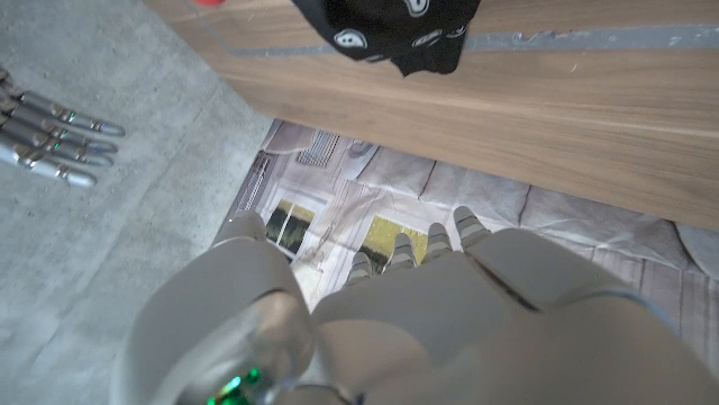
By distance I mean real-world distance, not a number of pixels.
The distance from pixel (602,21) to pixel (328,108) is 49 centimetres.
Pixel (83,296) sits 74 centimetres from the camera.
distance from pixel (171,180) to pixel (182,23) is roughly 42 centimetres
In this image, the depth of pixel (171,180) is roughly 81 centimetres.
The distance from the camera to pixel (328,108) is 62 centimetres.
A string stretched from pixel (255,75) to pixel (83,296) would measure 78 centimetres.
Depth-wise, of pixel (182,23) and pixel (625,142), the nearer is pixel (625,142).
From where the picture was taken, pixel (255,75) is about 68 centimetres away.
